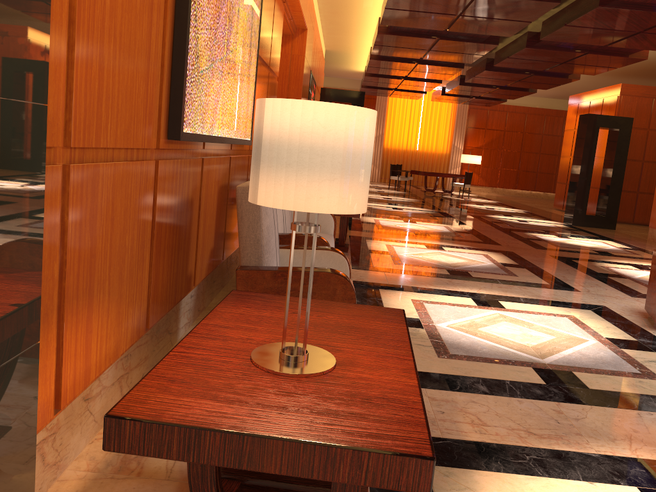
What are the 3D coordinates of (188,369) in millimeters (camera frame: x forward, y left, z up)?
(1521, 375, -393)

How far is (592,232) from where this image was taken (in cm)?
1162

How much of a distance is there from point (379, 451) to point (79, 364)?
1.11m

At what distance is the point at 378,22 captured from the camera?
397 inches

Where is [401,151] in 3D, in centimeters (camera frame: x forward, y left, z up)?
(2400, -313, 303)

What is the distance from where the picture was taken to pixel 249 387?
1451mm

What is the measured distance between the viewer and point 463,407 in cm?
272

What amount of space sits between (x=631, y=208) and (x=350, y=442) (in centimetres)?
1551

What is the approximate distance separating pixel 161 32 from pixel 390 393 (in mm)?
1689

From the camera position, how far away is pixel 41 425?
1619 millimetres

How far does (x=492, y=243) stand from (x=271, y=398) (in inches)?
302

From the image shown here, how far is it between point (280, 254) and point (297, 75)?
5050 mm

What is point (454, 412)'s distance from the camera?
265 cm

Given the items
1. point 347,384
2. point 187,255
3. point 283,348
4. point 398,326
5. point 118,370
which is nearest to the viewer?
point 347,384

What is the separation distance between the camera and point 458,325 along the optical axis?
4.06 metres

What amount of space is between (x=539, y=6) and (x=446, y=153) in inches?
657

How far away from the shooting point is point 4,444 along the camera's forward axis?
1.34m

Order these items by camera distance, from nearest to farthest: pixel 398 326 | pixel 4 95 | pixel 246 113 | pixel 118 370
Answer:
1. pixel 4 95
2. pixel 398 326
3. pixel 118 370
4. pixel 246 113

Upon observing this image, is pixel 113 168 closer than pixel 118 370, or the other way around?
pixel 113 168

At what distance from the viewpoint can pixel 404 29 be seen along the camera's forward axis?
1002 cm

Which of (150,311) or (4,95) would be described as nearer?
(4,95)

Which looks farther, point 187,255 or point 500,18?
point 500,18

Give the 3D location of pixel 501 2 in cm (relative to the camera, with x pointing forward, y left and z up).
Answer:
(743, -227, 289)
